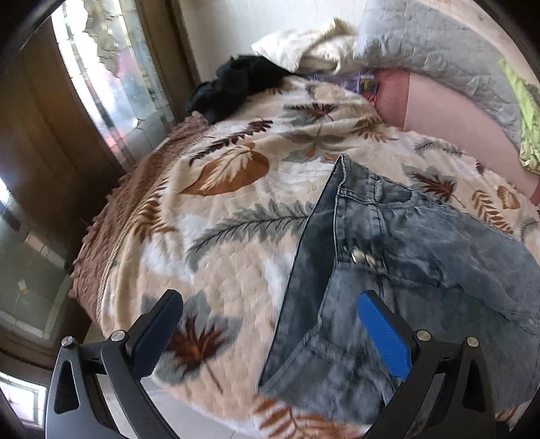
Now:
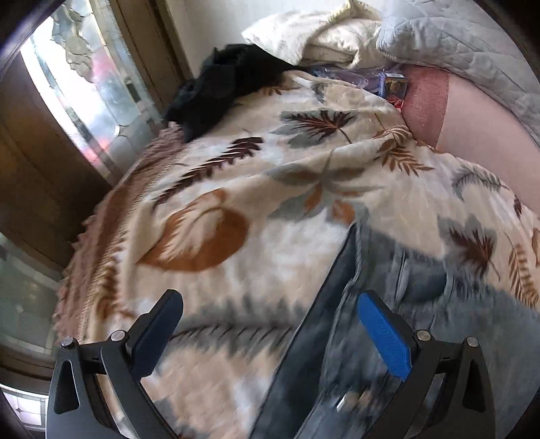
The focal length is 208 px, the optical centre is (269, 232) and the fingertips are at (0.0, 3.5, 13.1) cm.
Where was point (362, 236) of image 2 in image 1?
[345, 161]
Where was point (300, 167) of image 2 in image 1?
[301, 132]
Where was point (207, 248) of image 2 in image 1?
[242, 174]
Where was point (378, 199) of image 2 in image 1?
[355, 152]
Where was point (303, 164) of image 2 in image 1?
[303, 130]
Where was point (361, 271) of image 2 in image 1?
[347, 178]
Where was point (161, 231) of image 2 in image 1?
[199, 173]
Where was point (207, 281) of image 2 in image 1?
[242, 195]
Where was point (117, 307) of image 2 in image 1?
[156, 228]
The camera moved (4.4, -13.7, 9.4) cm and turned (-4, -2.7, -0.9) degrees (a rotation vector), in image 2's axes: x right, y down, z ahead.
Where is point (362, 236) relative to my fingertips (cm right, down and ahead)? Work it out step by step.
In image 1: (345, 161)
Lens distortion: too large to triangulate
Depth by eye: about 20.7 cm
Right of the camera: about 10.0 cm
Down from the camera: about 0.4 cm
From the fingertips = (right, down, depth) - fingertips = (10.0, 0.4, 20.7) - (0.0, 3.5, 13.1) = (10.0, -3.1, 7.6) cm
Would the fingertips close on that exact spot? no
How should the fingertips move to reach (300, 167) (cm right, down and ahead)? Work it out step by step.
In image 1: (301, 132)
Lens distortion: too large to triangulate
Depth by eye: about 26.2 cm
Right of the camera: about 4.0 cm
Down from the camera: about -8.5 cm
From the fingertips = (right, down, depth) - fingertips = (4.0, -8.5, 26.2) - (0.0, 3.5, 13.1) = (4.0, -12.0, 13.1) cm
Would the fingertips close on that exact spot? no
